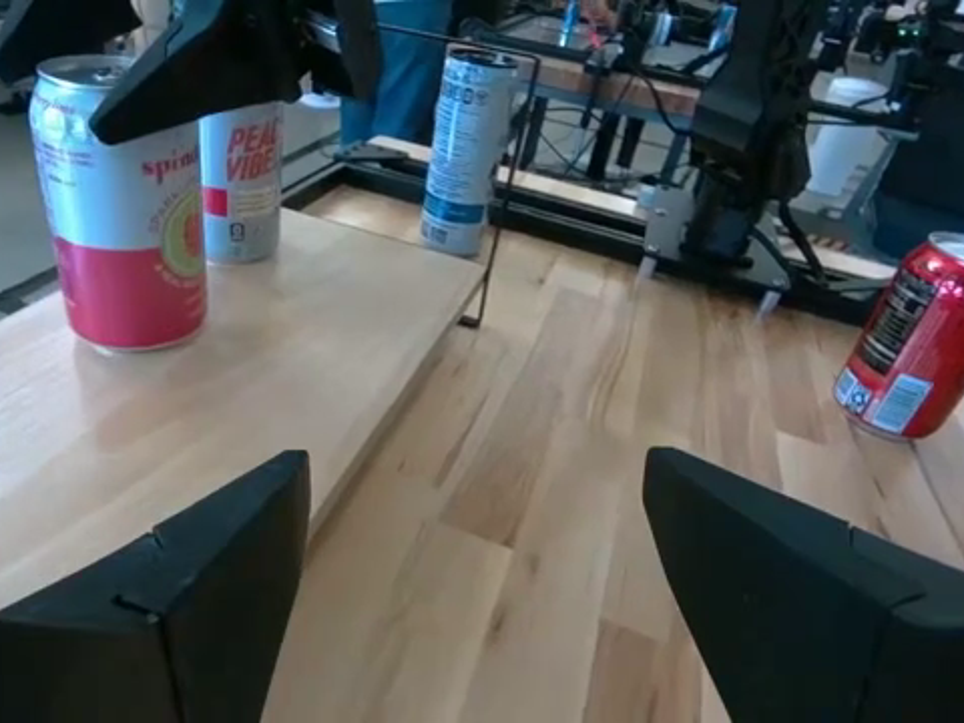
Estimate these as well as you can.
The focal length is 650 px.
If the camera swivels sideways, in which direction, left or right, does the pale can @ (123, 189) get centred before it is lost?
Left
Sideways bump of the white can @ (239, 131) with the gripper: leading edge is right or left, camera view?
Left
